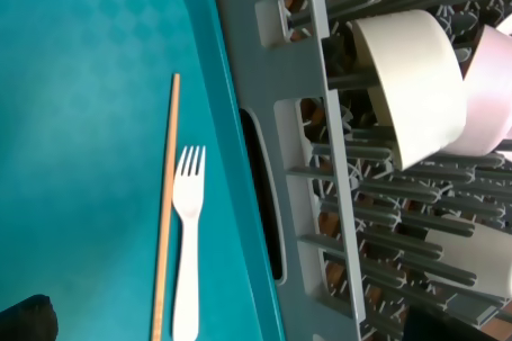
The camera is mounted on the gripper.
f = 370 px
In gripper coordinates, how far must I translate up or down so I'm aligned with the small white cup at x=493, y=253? 13.8 cm down
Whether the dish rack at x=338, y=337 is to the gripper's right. yes
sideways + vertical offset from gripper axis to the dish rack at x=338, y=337 8.2 cm right and 15.2 cm down
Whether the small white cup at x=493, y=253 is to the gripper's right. yes
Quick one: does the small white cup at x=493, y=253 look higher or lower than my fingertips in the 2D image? higher
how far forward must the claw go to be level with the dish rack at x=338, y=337 12.6 cm
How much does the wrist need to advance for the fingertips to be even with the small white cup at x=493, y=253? 21.1 cm
